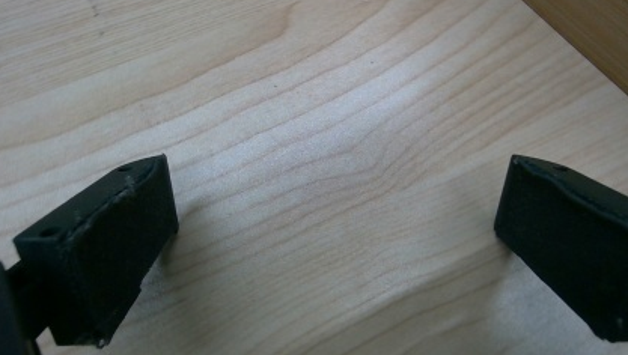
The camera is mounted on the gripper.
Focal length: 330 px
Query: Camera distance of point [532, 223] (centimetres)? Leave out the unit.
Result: 7.4
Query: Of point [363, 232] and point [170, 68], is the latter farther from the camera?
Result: yes
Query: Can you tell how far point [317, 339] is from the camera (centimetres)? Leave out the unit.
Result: 8.3
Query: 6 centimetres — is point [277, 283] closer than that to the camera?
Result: no
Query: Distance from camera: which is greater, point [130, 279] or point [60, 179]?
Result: point [60, 179]
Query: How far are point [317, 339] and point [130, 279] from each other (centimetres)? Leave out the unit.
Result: 4.7
